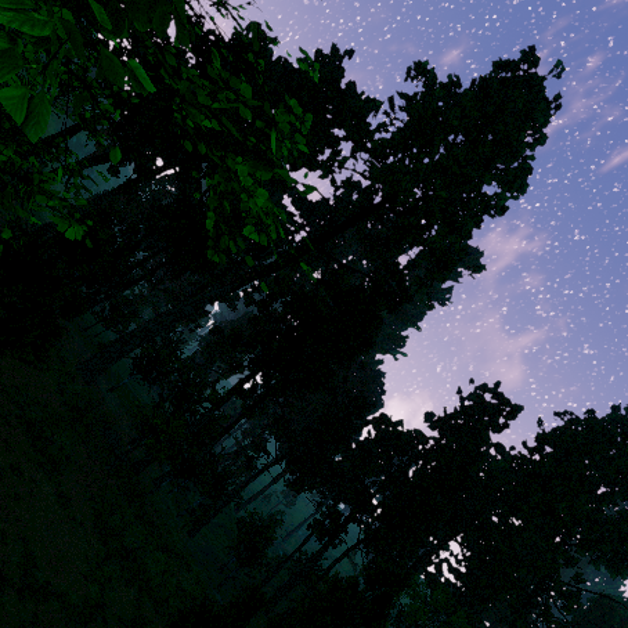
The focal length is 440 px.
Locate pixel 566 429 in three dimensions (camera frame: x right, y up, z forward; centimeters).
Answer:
(2947, -1364, 5393)

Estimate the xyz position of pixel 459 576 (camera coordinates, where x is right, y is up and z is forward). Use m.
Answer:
(19.22, -34.93, 59.90)

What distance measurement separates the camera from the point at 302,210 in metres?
65.0

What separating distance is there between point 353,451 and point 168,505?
20791 millimetres

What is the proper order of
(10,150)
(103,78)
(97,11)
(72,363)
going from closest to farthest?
1. (97,11)
2. (103,78)
3. (10,150)
4. (72,363)

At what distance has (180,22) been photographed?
3.25 metres

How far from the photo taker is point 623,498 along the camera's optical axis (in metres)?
59.7

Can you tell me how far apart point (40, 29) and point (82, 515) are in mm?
25275

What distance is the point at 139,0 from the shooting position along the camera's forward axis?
3389 millimetres

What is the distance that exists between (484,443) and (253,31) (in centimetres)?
5628

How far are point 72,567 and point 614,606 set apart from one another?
8500cm

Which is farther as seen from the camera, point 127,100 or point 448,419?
point 448,419

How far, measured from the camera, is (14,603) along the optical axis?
13.4 meters

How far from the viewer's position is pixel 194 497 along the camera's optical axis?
56.4 m

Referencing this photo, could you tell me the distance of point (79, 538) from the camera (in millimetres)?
19861

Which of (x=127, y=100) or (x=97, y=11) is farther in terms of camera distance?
(x=127, y=100)

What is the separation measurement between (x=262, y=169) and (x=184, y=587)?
27.8 metres

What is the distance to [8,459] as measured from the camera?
18.4m

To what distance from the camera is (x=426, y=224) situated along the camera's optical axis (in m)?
37.0

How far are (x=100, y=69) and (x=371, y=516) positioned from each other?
4880cm

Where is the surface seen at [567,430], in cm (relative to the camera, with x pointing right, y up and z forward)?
(3010, -1402, 5478)

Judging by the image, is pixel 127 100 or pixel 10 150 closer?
pixel 10 150

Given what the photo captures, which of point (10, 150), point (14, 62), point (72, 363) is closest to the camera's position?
point (14, 62)
